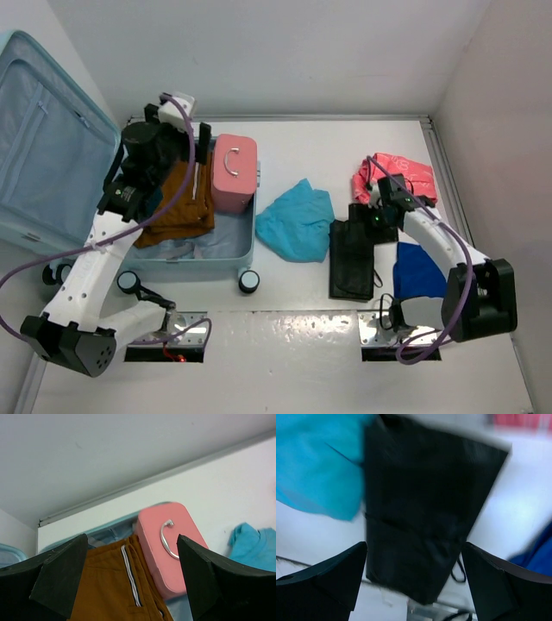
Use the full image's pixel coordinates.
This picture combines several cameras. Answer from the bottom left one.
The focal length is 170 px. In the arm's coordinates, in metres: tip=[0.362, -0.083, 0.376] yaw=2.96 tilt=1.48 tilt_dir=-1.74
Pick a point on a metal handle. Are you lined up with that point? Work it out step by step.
Metal handle: pixel (164, 540)
Spot straight below the gripper: (159, 594)
Error right in the image ≈ 0.022 m
Error up in the image ≈ 0.090 m
Image right, in the arm's axes = (cos(yaw), sin(yaw)) = (cos(2.96), sin(2.96)) = (-0.984, 0.181)
Image up, in the arm's axes = (-sin(yaw), cos(yaw)) = (-0.181, -0.984)
Move = error right × image right + error up × image up = 0.022 × (-0.984, 0.181) + 0.090 × (-0.181, -0.984) = (-0.038, -0.085) m
New position = tip + move = (0.362, -0.083) + (-0.038, -0.085) = (0.324, -0.168) m
Length of the move = √((-0.038)² + (-0.085)²) = 0.093 m
Lined up (within 0.02 m)? 0.093 ≥ 0.02, so no
